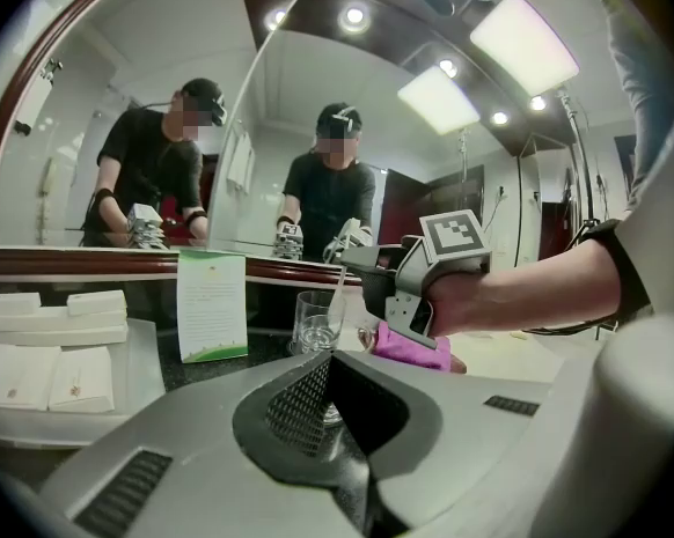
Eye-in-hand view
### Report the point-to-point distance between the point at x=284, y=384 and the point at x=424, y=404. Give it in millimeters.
57 mm

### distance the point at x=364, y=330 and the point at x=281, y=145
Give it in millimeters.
1867 mm

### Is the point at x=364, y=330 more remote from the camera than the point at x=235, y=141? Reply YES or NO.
NO

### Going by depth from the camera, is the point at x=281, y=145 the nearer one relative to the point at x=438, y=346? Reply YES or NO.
NO

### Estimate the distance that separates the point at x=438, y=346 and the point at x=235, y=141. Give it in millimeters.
1411 mm

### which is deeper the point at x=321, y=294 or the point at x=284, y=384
the point at x=321, y=294

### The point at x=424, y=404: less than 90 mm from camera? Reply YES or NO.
YES

